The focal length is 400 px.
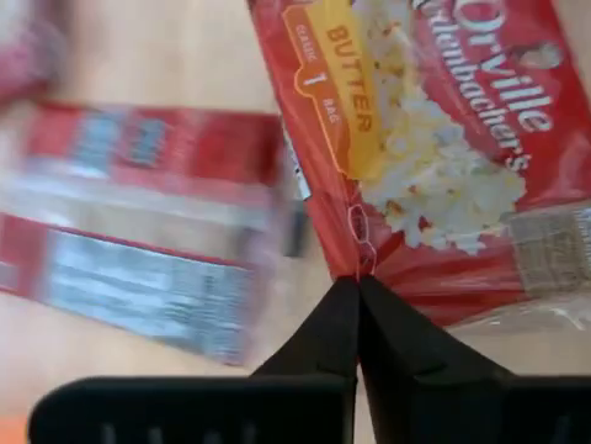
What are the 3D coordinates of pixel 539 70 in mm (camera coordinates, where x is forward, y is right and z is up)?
(123, 79, 49)

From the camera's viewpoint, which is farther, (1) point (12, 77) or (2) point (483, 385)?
(1) point (12, 77)

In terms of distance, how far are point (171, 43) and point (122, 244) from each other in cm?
10.7

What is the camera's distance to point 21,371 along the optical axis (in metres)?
0.216

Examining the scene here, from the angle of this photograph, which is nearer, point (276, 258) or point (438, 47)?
point (438, 47)

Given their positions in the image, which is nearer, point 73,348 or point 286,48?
point 286,48

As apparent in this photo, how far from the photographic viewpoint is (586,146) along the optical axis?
11.9 cm

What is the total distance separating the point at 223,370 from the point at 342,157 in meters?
0.105

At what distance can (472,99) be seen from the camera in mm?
123

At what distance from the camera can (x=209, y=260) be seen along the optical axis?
0.563ft

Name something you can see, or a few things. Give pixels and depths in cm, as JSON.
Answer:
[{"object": "bag", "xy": [446, 162], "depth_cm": 12.1}]

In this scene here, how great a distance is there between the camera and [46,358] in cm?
21.0

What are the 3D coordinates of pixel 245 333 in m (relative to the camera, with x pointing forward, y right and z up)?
(0.164, -0.020, -0.045)

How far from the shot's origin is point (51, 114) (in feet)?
0.789

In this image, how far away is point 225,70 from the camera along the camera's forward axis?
0.194m

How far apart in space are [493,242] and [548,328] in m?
0.034

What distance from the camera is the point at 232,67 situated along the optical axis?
0.193m

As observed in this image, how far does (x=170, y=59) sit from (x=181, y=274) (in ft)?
0.371
